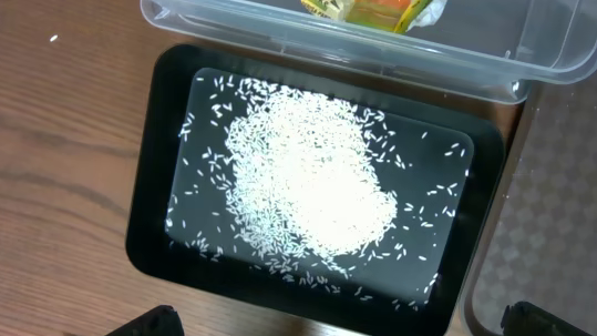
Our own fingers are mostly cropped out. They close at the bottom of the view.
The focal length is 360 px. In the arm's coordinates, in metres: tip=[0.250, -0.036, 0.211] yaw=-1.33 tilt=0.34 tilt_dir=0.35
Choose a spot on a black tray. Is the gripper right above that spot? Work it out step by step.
Black tray: pixel (411, 326)
Spot straight below the gripper: (348, 203)
Gap right in the image ≈ 0.056 m
Gap up in the image ≈ -0.106 m
Image right, in the arm's axes = (cos(yaw), sin(yaw)) = (cos(-1.33), sin(-1.33)) = (0.238, -0.971)
Image up, in the arm's axes = (-sin(yaw), cos(yaw)) = (0.971, 0.238)
Move = gap right * image right + gap up * image up = 0.056 * (0.238, -0.971) + (-0.106) * (0.971, 0.238) = (-0.090, -0.080) m
Target = tip + move = (0.250, -0.036) + (-0.090, -0.080) = (0.160, -0.116) m
Distance to move = sqrt((-0.090)^2 + (-0.080)^2) = 0.120 m
Lined up (within 0.02 m)? 0.120 >= 0.02, so no
